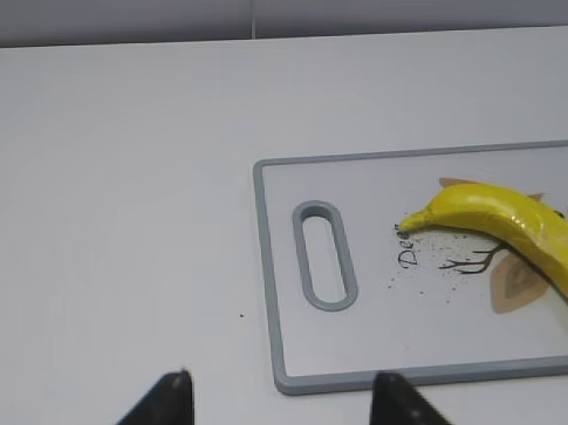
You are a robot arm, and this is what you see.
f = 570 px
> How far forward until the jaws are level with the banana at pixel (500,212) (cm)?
Looks like 31.8 cm.
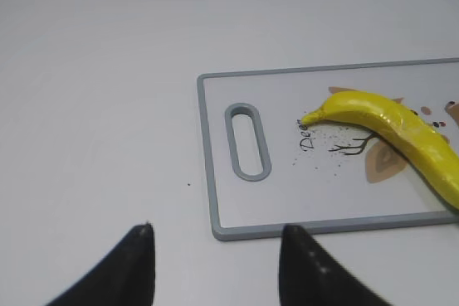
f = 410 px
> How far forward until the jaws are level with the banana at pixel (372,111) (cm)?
Looks like 31.7 cm.
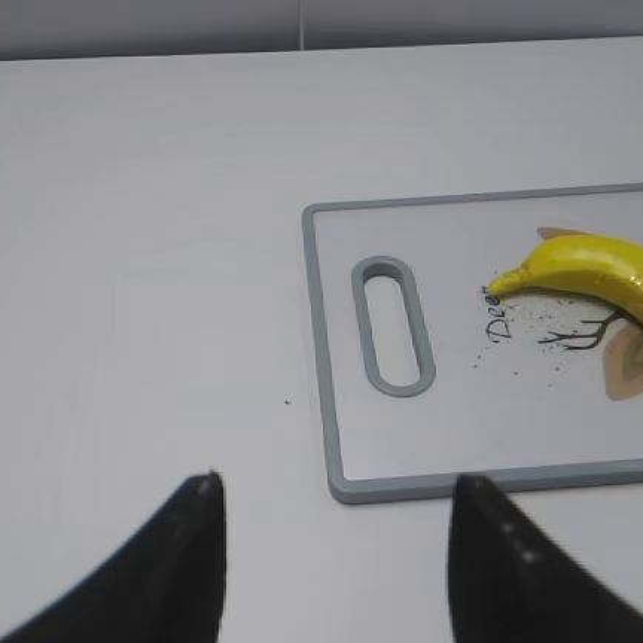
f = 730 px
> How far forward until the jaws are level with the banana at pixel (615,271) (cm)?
Looks like 31.7 cm.
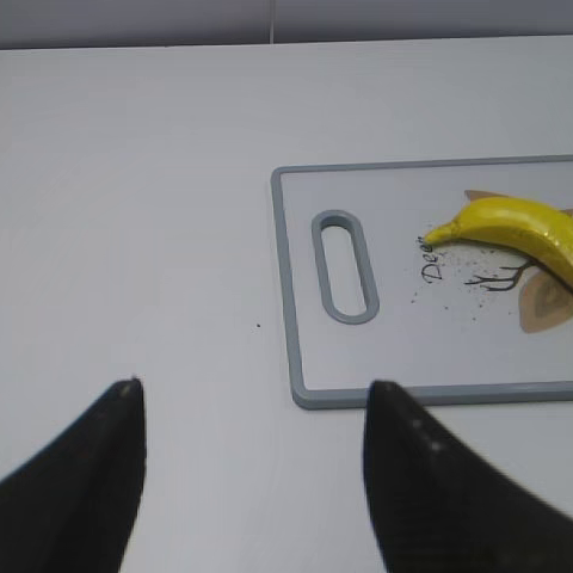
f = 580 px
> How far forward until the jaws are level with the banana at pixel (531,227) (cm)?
Looks like 30.6 cm.
